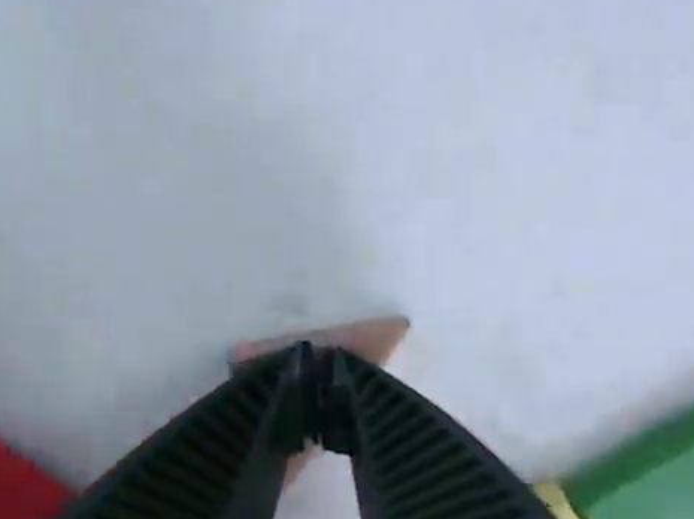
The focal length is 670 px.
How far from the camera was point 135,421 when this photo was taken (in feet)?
0.444

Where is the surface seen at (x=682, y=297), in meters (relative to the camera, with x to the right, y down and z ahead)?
(0.062, 0.007, 0.125)

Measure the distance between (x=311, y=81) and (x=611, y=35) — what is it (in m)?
0.055

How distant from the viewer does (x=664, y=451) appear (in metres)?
0.122

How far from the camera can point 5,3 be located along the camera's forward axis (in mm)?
130

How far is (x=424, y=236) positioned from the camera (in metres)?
0.128

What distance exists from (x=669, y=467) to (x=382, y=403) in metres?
0.054

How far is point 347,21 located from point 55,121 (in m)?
0.059

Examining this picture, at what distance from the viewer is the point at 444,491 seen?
0.297 feet

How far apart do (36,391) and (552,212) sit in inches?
4.25

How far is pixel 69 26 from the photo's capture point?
130 mm

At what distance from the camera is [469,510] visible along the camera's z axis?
8.8 cm

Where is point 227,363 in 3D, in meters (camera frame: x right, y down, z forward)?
(-0.024, 0.021, 0.133)

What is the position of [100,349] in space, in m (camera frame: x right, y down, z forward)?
(-0.049, 0.018, 0.135)

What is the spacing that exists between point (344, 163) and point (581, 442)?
0.070 m

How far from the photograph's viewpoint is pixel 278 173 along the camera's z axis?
129mm

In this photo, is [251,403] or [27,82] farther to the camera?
[27,82]

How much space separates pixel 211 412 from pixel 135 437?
38mm

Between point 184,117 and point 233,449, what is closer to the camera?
point 233,449

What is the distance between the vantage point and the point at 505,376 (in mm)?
129
